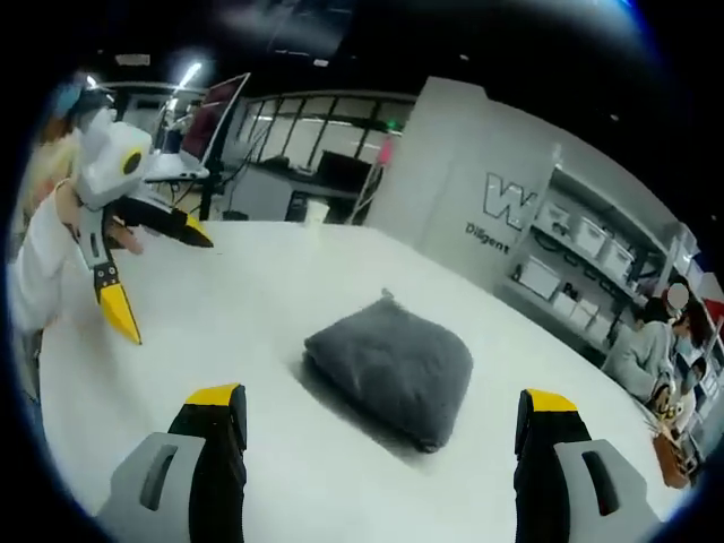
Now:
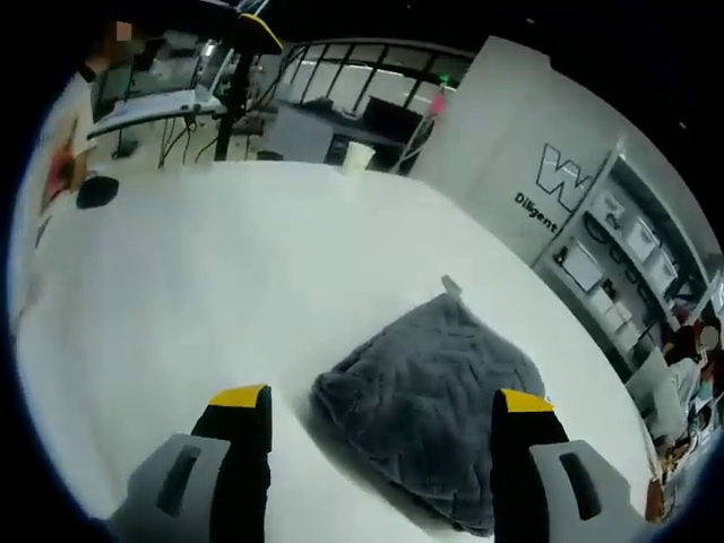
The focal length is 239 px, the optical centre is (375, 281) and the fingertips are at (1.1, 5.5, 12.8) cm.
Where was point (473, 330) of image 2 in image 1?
[404, 318]
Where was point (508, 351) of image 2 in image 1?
[431, 327]
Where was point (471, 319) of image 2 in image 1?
[402, 312]
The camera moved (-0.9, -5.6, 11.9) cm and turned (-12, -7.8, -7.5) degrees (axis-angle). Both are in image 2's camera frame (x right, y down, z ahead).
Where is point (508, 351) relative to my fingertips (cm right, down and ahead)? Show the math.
Match in image 1: (431, 327)
Lens distortion: too large to triangulate
Depth ≈ 19.4 cm
Right of the camera ≈ 12.5 cm
Down from the camera ≈ 6.6 cm
Offset = (right, down, depth) - fingertips = (12.5, 6.6, 19.4) - (1.1, 5.5, 12.8) = (11.4, 1.1, 6.6) cm
Would the fingertips close on that exact spot? no
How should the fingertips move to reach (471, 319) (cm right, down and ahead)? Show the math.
Match in image 1: (402, 312)
Lens distortion: small
Corrected for the turn = (402, 312) rotated by (12, 7.8, 7.5) degrees = (434, 267)
Disparity in y = 267 - 319 = -52 px
Pixels from centre = 267 - 281 = -14 px
Depth = (focal length × move down - pixels from centre × move ahead) / disparity = (239 × (-5.6) - (-14) × 11.9) / (-52) = (-1338.4 - (-166.6)) / (-52) = -1171.8 / (-52) = 22.5 cm
Right of the camera ≈ 9.6 cm
Down from the camera ≈ 3.8 cm
Offset = (right, down, depth) - fingertips = (9.6, 3.8, 22.5) - (1.1, 5.5, 12.8) = (8.5, -1.7, 9.7) cm
Would the fingertips close on that exact spot? no
